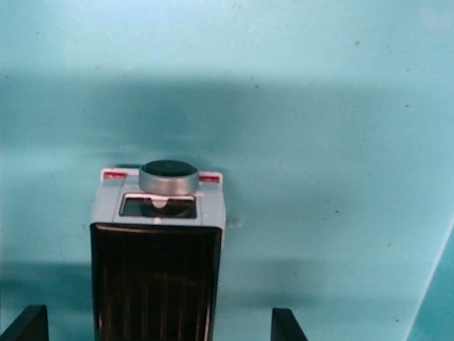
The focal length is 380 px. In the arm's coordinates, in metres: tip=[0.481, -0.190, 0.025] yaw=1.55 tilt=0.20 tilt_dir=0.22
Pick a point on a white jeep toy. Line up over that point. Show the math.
White jeep toy: pixel (155, 285)
Where the gripper would land: (163, 317)
Offset right in the picture ≈ -0.002 m
Offset up in the picture ≈ 0.032 m
Picture right, in the arm's axes = (cos(yaw), sin(yaw)) = (cos(1.55), sin(1.55)) = (0.021, 1.000)
Picture up, in the arm's axes = (-sin(yaw), cos(yaw)) = (-1.000, 0.021)
Move = offset right × picture right + offset up × picture up = -0.002 × (0.021, 1.000) + 0.032 × (-1.000, 0.021) = (-0.032, -0.001) m
Goal = tip + move = (0.481, -0.190) + (-0.032, -0.001) = (0.449, -0.191) m
Length of the move = √((-0.032)² + (-0.001)²) = 0.032 m
Already lined up (within 0.02 m)? 0.032 ≥ 0.02, so no
